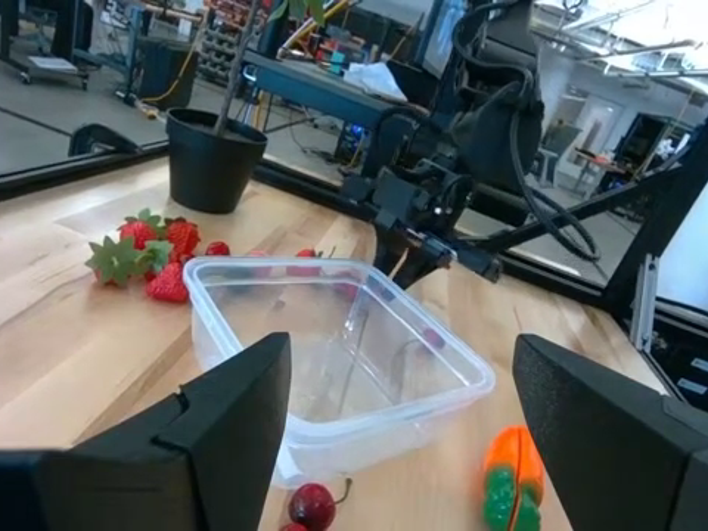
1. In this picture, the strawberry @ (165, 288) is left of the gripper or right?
left
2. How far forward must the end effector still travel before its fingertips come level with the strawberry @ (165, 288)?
25.3 cm
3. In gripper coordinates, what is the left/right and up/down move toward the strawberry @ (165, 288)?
16.6 cm to the left / 8.8 cm down
